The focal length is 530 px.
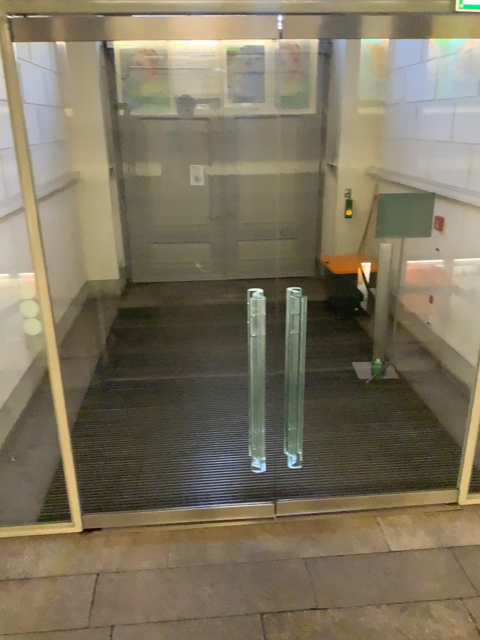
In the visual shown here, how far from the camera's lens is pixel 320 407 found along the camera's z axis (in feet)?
15.8

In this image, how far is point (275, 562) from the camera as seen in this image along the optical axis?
3.11 meters

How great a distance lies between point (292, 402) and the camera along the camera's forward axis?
16.0 feet

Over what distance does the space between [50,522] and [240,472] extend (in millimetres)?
1342

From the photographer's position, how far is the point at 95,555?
319 centimetres

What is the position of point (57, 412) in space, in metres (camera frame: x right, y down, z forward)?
(-1.05, 0.57, 3.06)

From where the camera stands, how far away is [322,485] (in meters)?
3.77

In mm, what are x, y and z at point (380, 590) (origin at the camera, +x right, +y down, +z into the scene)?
(776, 1525, 2922)

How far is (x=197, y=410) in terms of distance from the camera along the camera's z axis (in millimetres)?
4824

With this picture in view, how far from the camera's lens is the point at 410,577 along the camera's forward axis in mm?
2996

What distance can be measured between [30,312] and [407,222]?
3.54 meters

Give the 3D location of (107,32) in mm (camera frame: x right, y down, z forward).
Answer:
(-617, -1315, 2490)

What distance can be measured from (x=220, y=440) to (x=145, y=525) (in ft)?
3.58

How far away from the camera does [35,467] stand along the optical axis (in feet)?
13.1

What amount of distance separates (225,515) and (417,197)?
3.21 meters

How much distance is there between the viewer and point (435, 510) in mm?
3504

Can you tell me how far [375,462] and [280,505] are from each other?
0.90 m

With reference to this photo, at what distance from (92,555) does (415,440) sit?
258 cm

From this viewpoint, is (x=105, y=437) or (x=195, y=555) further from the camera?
(x=105, y=437)
